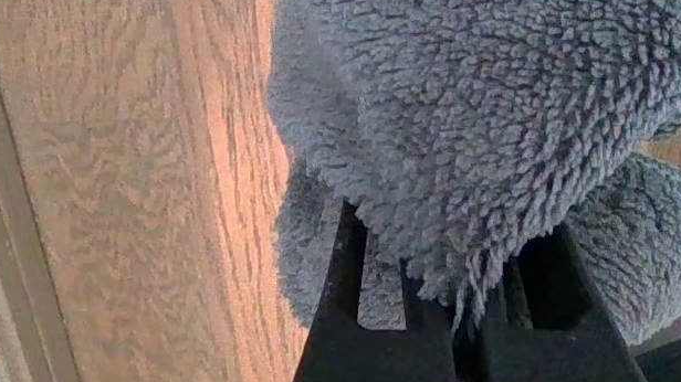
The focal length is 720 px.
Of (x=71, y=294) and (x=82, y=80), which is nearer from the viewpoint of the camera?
(x=82, y=80)

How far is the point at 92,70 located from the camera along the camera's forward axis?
1.651ft

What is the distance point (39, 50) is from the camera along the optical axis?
1.633 feet

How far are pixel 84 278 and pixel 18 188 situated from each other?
3.71 inches

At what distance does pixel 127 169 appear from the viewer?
1.778 ft

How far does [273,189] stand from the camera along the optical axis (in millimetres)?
543

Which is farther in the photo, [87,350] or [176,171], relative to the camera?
[87,350]

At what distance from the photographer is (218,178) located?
541 mm

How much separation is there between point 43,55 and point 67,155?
7.7cm

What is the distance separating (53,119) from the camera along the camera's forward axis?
524mm

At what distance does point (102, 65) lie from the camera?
1.644 feet

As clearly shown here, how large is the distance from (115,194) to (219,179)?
0.267 ft

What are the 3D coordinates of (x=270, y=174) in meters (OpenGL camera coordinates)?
(-0.051, 0.012, -0.537)

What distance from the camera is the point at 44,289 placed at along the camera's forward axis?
0.59m

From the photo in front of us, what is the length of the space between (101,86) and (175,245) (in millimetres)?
138

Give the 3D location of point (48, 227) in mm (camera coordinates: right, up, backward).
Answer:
(-225, -28, -572)
